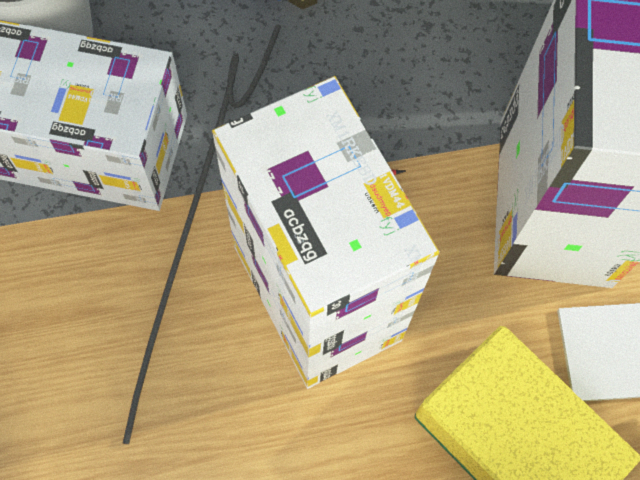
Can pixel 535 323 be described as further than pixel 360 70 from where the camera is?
No

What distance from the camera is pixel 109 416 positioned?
0.511m

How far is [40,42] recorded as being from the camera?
0.508 meters

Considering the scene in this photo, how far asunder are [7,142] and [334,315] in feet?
0.736

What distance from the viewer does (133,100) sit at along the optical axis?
0.497 meters

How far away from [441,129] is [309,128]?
193mm

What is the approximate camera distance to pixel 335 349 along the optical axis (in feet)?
1.508

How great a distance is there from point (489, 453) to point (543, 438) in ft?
0.097

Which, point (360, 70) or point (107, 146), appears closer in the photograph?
point (107, 146)

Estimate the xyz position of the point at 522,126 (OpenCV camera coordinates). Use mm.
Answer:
(112, -63, 505)

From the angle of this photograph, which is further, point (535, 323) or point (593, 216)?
point (535, 323)

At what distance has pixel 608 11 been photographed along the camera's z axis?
0.409 m

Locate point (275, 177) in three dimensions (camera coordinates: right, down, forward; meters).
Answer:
(-0.019, -0.027, 0.396)

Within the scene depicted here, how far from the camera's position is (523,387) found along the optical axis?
0.481m

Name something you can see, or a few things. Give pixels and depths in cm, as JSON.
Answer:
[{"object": "sponge", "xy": [520, 420], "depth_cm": 47.5}]

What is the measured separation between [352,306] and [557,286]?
0.193m

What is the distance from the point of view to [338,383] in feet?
1.706

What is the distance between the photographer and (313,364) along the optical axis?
466 millimetres
